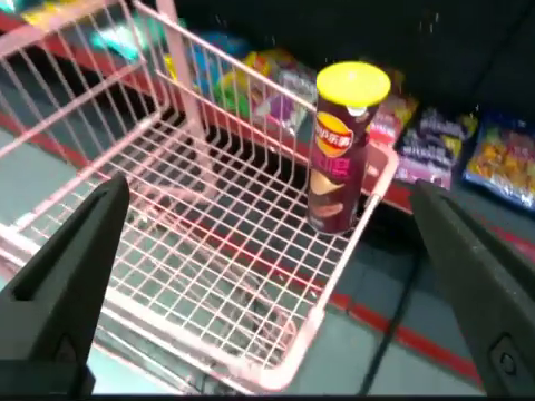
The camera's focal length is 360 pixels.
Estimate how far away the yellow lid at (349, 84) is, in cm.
33.0
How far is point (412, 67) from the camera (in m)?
0.785
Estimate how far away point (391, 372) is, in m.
0.912
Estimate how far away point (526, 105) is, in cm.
73.5
